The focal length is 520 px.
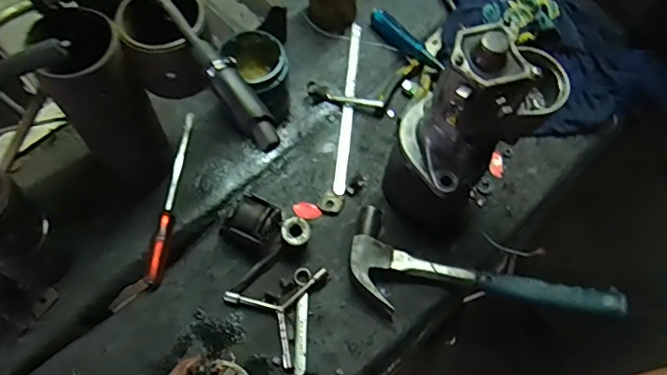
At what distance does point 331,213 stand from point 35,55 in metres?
0.385

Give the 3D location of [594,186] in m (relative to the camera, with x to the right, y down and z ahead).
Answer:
(0.849, -0.003, 1.728)

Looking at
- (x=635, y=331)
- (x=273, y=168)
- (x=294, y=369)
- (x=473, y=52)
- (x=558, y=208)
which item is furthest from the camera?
(x=558, y=208)

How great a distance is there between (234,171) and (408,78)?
285 millimetres

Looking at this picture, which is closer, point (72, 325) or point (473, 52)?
point (473, 52)

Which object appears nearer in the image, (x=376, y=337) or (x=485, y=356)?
(x=376, y=337)

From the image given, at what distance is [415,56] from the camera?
30.28 inches

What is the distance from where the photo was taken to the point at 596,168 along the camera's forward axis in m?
1.677

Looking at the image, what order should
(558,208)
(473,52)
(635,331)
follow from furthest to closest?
(558,208) → (635,331) → (473,52)

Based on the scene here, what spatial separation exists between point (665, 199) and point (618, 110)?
3.645ft

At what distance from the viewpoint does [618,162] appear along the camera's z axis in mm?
1626

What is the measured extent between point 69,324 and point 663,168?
1.633 metres

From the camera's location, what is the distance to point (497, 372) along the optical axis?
4.578 ft

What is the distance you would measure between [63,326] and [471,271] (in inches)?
19.50

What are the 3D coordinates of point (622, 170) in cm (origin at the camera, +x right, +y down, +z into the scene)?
(89.2, -5.2, 164.4)

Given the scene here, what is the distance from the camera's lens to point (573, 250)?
194.9 centimetres

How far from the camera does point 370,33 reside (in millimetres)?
815

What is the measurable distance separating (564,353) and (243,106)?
1238 millimetres

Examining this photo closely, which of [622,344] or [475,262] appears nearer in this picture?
[475,262]

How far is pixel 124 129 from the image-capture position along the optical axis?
588 millimetres

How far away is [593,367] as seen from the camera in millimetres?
1355

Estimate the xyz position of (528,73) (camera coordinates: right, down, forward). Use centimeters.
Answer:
(16.8, -9.8, 46.1)

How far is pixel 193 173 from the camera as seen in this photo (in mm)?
701
